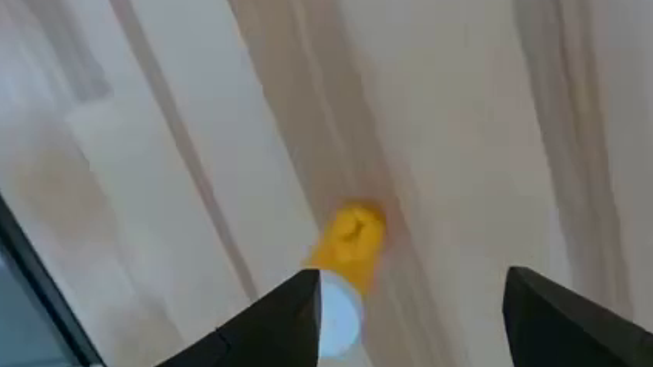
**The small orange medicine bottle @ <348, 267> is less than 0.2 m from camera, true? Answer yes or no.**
yes

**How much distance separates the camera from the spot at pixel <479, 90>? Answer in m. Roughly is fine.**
0.16 m

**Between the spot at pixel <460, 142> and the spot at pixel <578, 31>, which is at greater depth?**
the spot at pixel <460, 142>

